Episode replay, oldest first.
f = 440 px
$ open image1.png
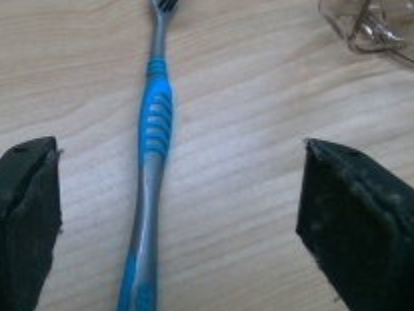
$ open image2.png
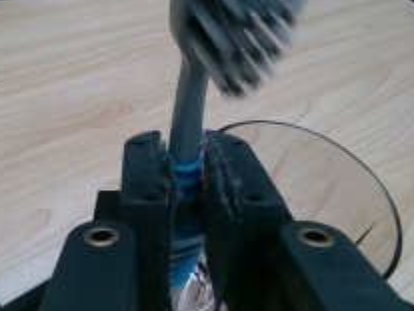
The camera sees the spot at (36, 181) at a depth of 25.7 cm.
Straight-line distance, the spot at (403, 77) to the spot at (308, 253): 41.2 cm.
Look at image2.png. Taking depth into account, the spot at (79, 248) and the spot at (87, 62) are 30.3 cm apart.
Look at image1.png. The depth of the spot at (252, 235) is 15.7 cm.
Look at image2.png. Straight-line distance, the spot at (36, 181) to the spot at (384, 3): 47.1 cm.
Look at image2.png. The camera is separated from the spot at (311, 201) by 20.5 cm.
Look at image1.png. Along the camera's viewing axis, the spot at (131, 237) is 15.0 cm out.
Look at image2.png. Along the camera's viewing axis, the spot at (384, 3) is 54.8 cm out.
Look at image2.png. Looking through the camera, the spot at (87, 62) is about 34.5 cm away.
